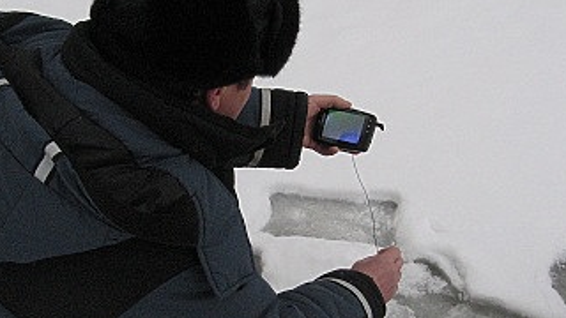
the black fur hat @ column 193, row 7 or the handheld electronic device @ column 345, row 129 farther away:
The handheld electronic device.
